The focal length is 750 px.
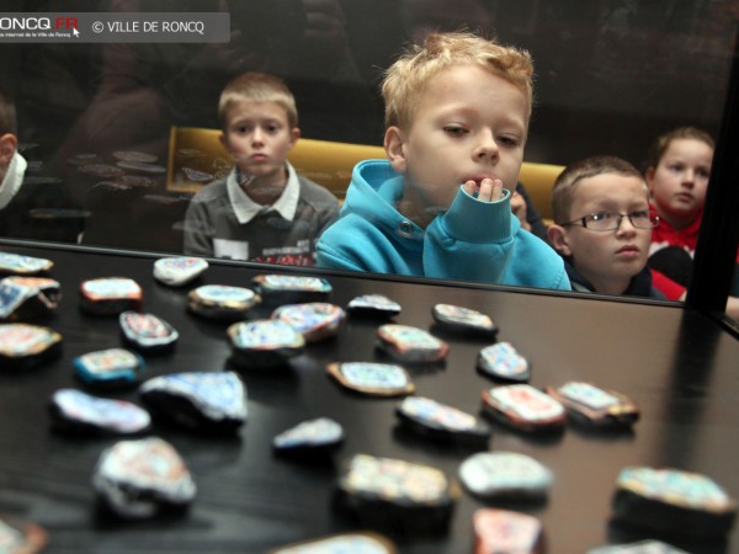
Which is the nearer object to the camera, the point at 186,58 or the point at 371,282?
the point at 371,282

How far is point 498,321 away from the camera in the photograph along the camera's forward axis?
35.6 inches

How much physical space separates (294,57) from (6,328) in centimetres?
69

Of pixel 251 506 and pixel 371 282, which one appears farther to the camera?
pixel 371 282

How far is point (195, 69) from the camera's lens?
123 cm

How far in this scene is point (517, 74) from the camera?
3.71 ft

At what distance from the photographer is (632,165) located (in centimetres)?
122

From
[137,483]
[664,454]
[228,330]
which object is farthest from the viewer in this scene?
[228,330]

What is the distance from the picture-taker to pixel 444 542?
476 mm

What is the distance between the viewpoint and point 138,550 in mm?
442

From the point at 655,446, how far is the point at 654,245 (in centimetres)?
71

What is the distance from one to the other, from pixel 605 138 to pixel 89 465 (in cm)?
95

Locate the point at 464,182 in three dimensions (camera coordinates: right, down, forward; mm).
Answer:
(141, -139, 1112)

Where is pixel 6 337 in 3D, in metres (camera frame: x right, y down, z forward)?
(-0.32, 0.05, 0.67)

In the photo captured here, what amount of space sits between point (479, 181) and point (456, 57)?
0.19 m

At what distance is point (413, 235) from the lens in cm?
117

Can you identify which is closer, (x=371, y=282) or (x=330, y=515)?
(x=330, y=515)

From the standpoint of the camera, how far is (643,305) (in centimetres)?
104

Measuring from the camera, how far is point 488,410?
2.14 feet

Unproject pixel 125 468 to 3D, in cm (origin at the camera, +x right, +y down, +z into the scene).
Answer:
(-15, 12, 48)

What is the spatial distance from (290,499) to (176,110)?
0.92 metres

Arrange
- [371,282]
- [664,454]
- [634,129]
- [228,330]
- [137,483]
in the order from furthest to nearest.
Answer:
[634,129], [371,282], [228,330], [664,454], [137,483]

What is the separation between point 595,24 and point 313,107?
0.46 m
